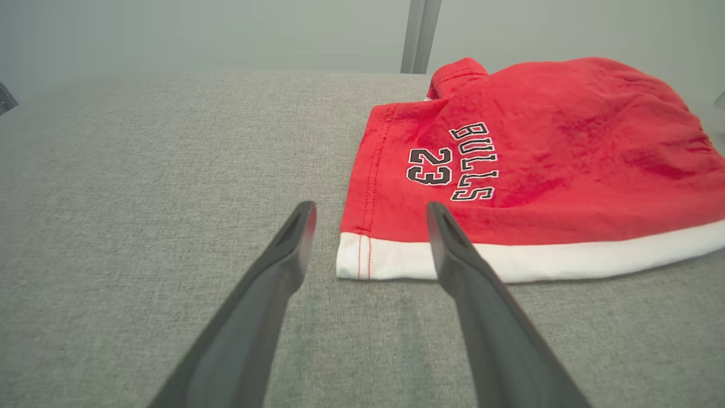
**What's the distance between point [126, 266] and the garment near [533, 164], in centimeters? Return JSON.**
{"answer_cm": 23.8}

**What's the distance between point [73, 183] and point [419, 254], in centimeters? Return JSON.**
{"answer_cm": 22.3}

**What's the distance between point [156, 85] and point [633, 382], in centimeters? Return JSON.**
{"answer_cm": 41.6}

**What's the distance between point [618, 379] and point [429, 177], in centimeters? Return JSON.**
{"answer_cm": 13.6}

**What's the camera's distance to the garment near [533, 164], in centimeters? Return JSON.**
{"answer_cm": 17.5}

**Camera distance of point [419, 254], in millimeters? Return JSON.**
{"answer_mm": 148}

